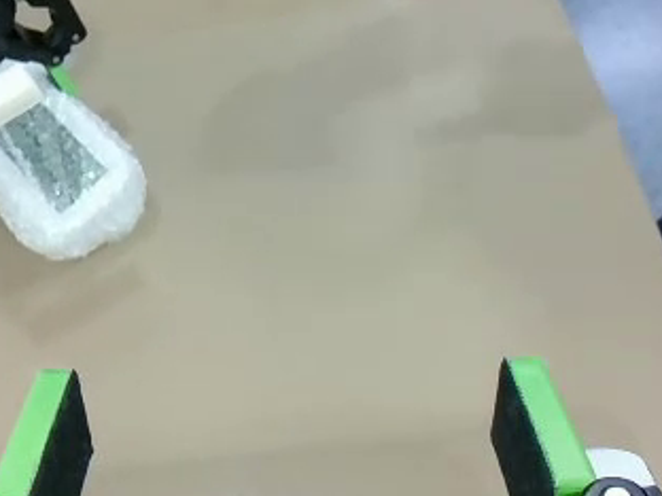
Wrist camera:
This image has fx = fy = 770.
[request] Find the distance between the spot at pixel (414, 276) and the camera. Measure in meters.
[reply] 0.49
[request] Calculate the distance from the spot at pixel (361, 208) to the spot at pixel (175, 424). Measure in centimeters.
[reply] 18
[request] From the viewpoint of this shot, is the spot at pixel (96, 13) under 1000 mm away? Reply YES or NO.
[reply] YES.
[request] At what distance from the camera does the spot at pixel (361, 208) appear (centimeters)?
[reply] 51
